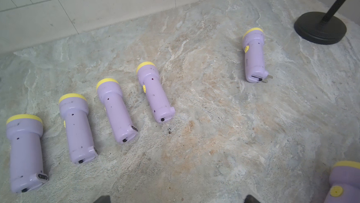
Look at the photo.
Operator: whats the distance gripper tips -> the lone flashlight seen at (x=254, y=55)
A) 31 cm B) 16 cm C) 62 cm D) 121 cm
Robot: A
